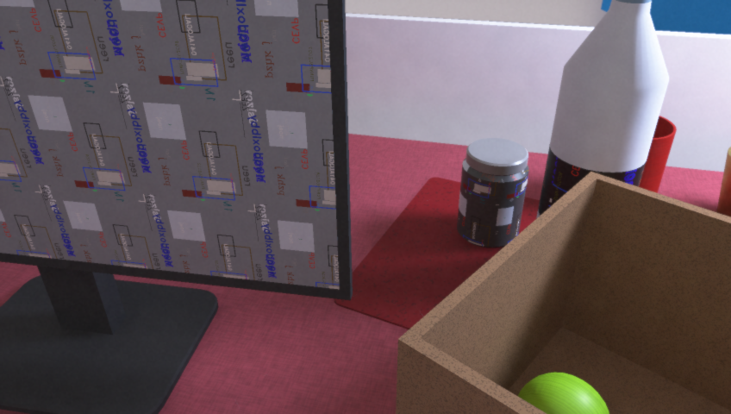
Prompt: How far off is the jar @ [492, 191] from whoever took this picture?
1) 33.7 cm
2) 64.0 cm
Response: 2)

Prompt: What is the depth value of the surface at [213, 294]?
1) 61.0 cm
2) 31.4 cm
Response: 1)

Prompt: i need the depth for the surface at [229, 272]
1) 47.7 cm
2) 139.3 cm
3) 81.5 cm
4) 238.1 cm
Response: 1)

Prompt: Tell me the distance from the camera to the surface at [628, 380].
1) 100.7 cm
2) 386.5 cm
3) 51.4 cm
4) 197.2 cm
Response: 3)

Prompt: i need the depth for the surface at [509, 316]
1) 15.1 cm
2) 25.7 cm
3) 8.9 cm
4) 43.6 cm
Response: 4)

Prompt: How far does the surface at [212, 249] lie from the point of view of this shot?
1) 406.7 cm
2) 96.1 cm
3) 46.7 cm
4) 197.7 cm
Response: 3)

